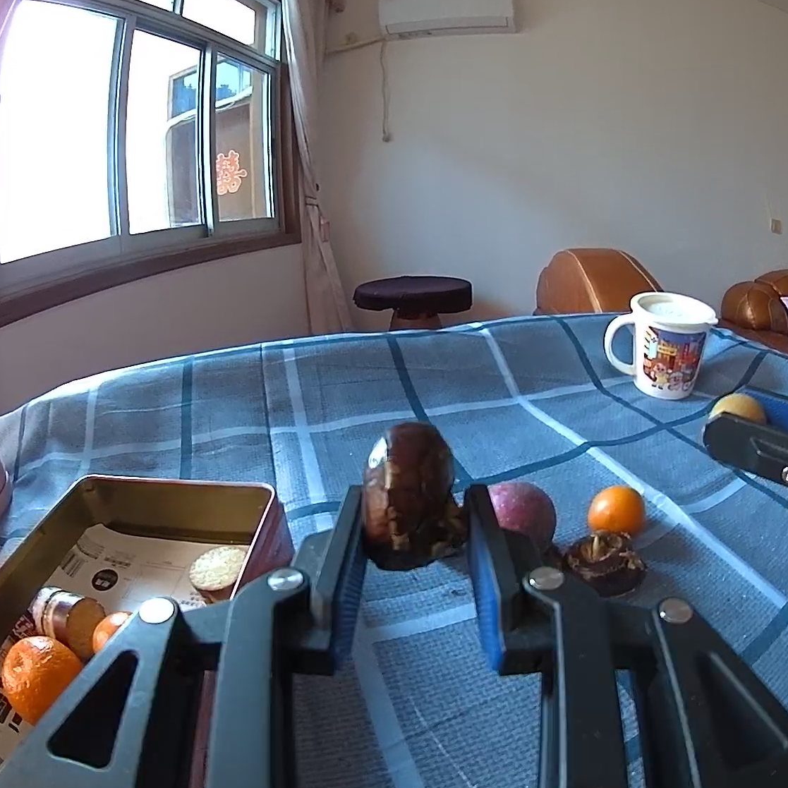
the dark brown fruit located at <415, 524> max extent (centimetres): 3.5
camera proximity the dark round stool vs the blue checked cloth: blue checked cloth
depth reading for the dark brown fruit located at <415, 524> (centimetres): 9.6
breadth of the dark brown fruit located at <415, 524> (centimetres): 2.2
